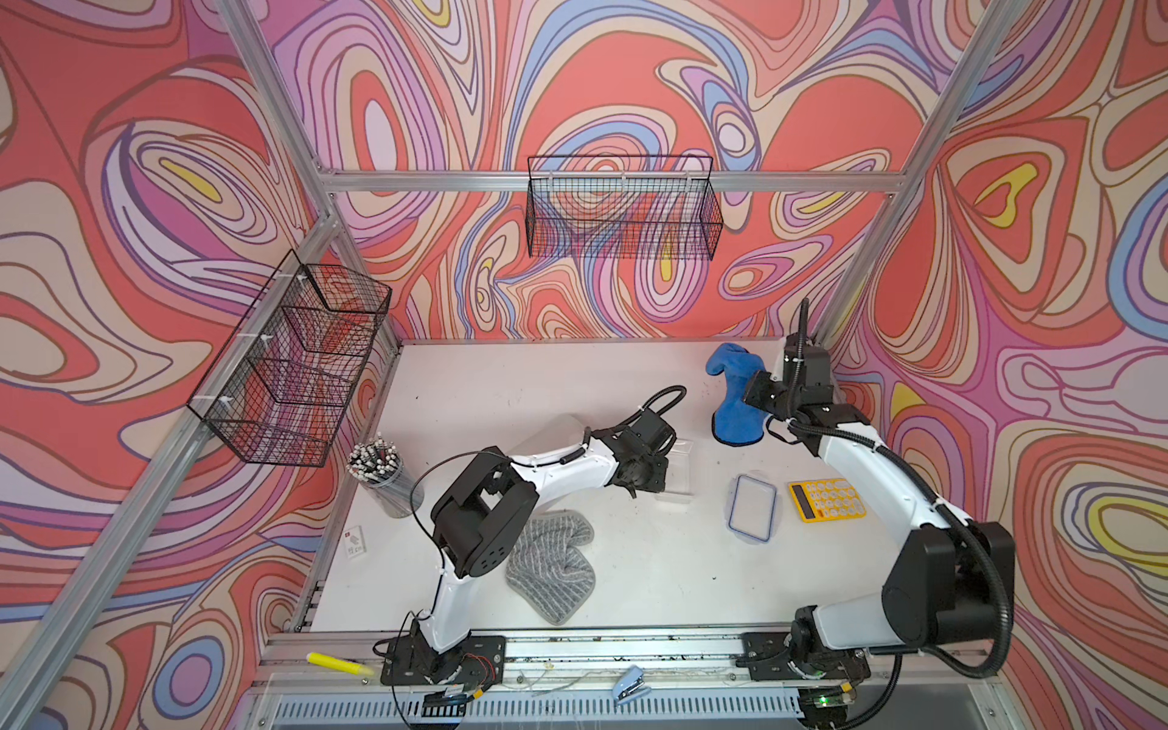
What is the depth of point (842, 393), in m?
1.170
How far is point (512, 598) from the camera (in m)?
0.814
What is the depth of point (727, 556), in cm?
86.8
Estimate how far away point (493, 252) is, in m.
1.053
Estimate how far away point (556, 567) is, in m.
0.797
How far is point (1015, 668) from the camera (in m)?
0.709
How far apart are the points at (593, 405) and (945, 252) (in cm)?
74.8
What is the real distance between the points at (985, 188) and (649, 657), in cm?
96.8
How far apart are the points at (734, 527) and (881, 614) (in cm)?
38.3
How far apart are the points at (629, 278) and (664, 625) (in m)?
0.765
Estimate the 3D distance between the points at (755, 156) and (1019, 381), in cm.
60.0
